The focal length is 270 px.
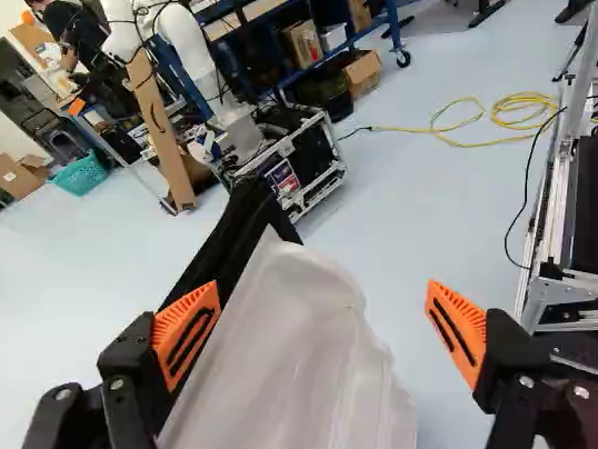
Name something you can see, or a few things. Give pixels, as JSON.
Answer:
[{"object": "yellow cable", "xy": [458, 122]}]

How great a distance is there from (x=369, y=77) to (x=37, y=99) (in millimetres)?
6268

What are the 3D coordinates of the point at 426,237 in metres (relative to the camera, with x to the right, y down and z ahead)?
(0.537, 0.055, 1.074)

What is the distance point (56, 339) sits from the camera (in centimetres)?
163.9

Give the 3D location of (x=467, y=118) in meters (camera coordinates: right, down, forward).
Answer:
(1.006, -0.633, 1.511)

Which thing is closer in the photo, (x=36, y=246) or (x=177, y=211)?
(x=177, y=211)

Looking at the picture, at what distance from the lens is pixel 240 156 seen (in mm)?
1337

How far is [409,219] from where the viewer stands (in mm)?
1176

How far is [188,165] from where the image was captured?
6.691 ft

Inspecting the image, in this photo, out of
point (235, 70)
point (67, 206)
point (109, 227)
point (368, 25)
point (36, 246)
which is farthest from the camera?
point (67, 206)

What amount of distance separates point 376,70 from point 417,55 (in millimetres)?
588

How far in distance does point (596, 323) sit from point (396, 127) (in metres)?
1.65

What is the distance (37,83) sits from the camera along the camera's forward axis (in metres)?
5.13

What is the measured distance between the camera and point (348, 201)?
4.675 ft

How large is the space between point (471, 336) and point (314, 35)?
7.640ft

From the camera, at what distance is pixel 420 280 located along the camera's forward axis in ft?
3.13

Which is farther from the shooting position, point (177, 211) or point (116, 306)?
point (177, 211)

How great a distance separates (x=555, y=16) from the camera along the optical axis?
77.83 inches
